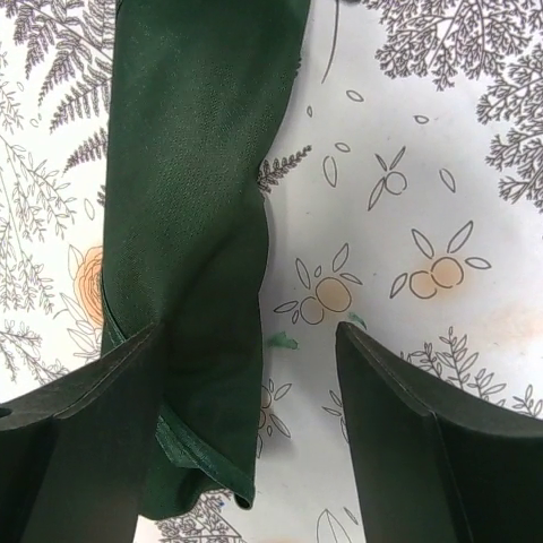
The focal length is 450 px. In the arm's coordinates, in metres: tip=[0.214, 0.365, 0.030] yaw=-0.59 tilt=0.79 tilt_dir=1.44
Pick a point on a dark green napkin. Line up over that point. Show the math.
Dark green napkin: at (206, 67)
Where the gripper would land: (259, 328)
Gap right in the image ≈ -0.013 m
Gap up in the image ≈ 0.085 m
Image right, in the arm's axes = (cos(yaw), sin(yaw)) = (cos(-0.59), sin(-0.59)) = (0.831, -0.556)
Image up, in the arm's axes = (-sin(yaw), cos(yaw)) = (0.556, 0.831)
Move = gap right · image right + gap up · image up = -0.013 · (0.831, -0.556) + 0.085 · (0.556, 0.831) = (0.036, 0.078) m
Target = tip + move = (0.214, 0.365) + (0.036, 0.078) = (0.250, 0.443) m
Length of the move = √(0.036² + 0.078²) = 0.086 m
Lined up to begin with (within 0.02 m)? 0.086 ≥ 0.02, so no
